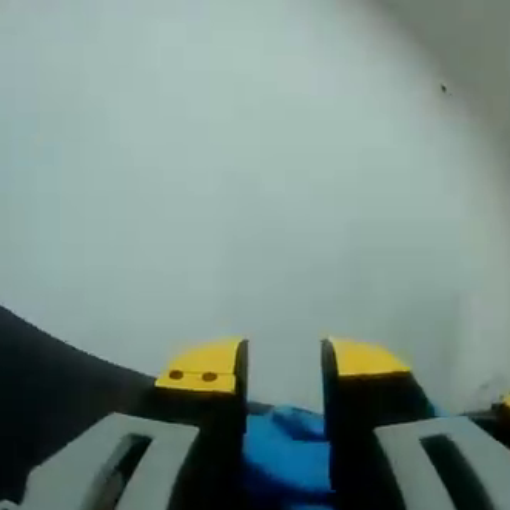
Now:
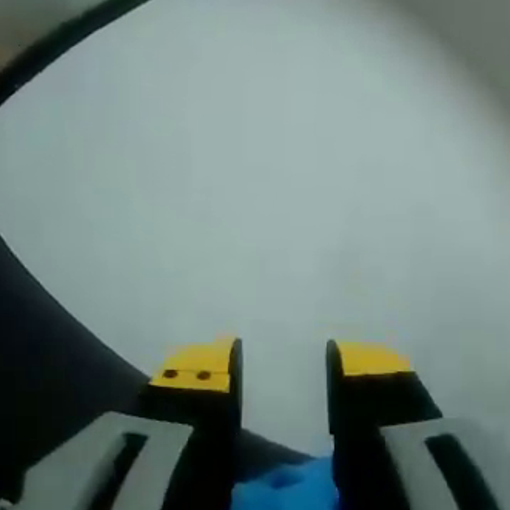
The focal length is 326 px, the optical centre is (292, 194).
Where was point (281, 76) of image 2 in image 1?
[172, 16]
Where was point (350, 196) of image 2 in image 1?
[249, 130]
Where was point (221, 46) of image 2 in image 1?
out of view
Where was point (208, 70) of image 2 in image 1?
[98, 19]
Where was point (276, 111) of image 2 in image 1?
[168, 52]
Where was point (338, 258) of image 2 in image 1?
[242, 194]
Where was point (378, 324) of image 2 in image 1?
[292, 257]
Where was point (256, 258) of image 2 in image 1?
[158, 204]
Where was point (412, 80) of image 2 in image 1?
[312, 12]
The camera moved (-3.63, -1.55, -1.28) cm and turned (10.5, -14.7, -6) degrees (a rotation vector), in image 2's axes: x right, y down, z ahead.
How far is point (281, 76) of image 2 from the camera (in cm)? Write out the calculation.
In image 1: (172, 16)
Lens distortion: too large to triangulate
Estimated depth: about 85.6 cm
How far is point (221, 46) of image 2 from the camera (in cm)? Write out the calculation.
In image 1: out of view, so can't triangulate
Estimated depth: about 81.3 cm
